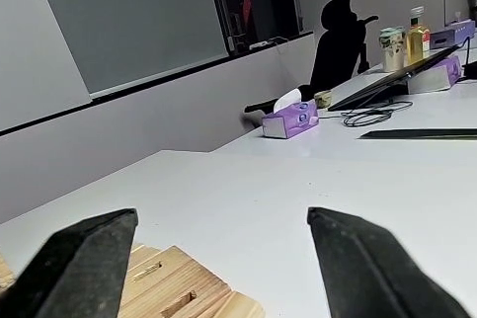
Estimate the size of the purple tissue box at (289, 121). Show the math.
True span ≈ 14.1 cm
Edge pixels: (264, 132), (316, 110)
Span in pixels = sqrt((316 - 264)^2 + (132 - 110)^2) = 56 px
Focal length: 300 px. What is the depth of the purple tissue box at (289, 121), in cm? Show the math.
Distance = focal length * true span / span in pixels = 300 * 14.1 / 56 = 75.5 cm
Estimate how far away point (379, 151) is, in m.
0.536
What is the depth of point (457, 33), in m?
1.129
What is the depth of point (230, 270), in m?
0.359
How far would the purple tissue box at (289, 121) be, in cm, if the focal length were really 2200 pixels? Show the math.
Distance = focal length * true span / span in pixels = 2200 * 14.1 / 56 = 553.9 cm
